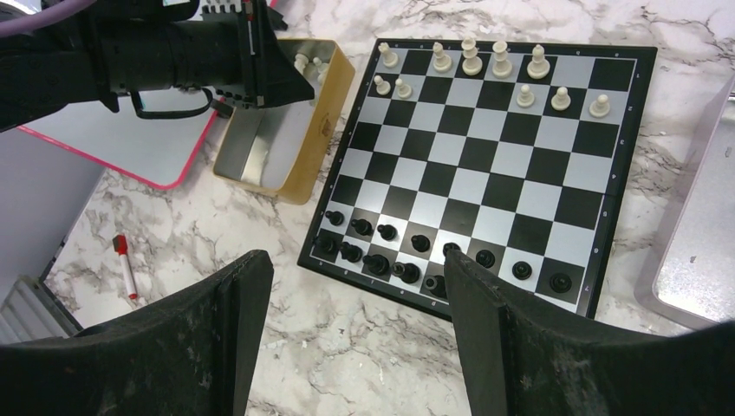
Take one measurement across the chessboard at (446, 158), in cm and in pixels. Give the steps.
Actual size ≈ 27.9 cm
Opposite edges: (343, 134), (621, 200)
Size in the image = √((621 - 343)² + (200 - 134)²) = 286 px
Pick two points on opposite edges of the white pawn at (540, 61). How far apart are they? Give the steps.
Actual size ≈ 2.5 cm
Opposite edges: (535, 78), (544, 51)
Size in the image = √((544 - 535)² + (78 - 51)²) = 28 px
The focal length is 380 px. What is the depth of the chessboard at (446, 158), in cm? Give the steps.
Distance = focal length × actual size / size in the image = 380 × 27.9 / 286 = 37.1 cm
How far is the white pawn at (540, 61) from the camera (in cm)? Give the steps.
Distance = focal length × actual size / size in the image = 380 × 2.5 / 28 = 33.9 cm
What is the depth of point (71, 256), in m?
0.60
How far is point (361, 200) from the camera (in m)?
0.40
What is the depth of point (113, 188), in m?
0.61
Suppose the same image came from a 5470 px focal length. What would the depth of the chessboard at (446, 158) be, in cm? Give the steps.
Distance = focal length × actual size / size in the image = 5470 × 27.9 / 286 = 533.6 cm
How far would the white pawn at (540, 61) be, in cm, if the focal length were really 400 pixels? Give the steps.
Distance = focal length × actual size / size in the image = 400 × 2.5 / 28 = 35.7 cm
